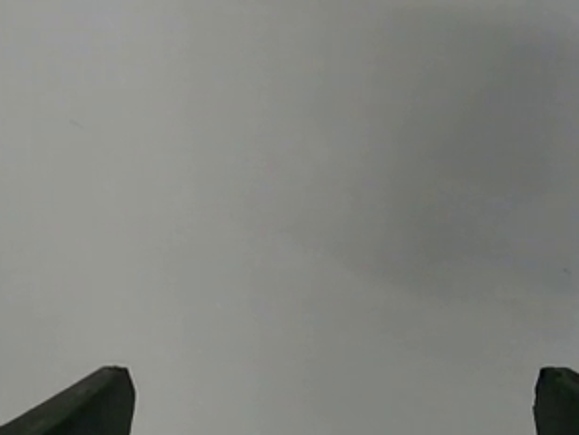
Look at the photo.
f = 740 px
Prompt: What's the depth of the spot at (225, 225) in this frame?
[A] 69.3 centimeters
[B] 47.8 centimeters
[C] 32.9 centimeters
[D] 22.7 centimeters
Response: C

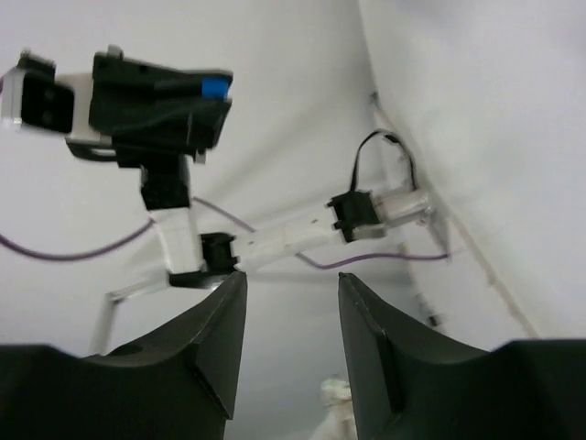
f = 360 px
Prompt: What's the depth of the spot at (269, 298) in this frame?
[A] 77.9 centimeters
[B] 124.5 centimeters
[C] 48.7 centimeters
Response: B

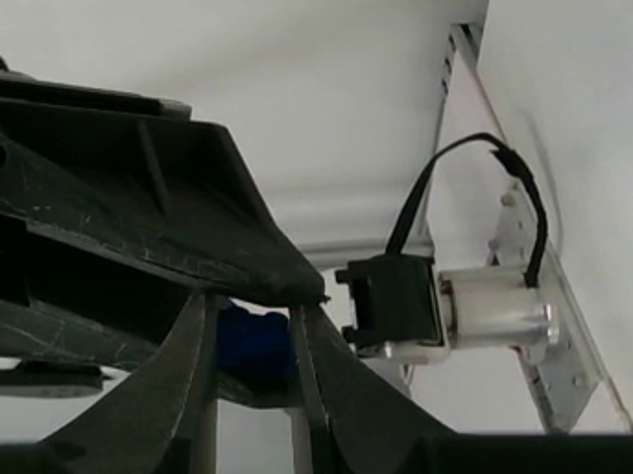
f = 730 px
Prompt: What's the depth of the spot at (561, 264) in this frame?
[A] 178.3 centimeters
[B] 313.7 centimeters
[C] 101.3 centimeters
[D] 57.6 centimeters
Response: D

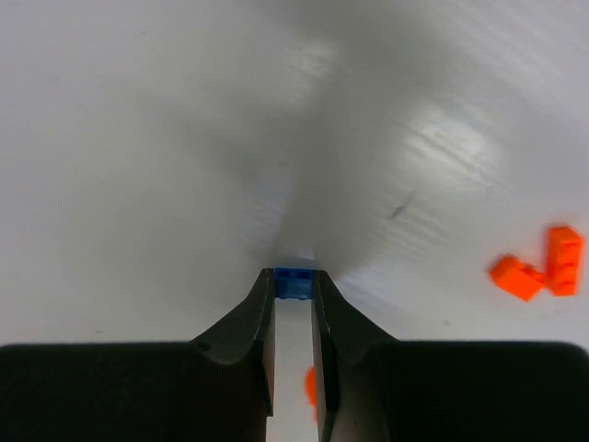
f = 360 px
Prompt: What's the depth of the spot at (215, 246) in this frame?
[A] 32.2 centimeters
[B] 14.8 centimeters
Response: B

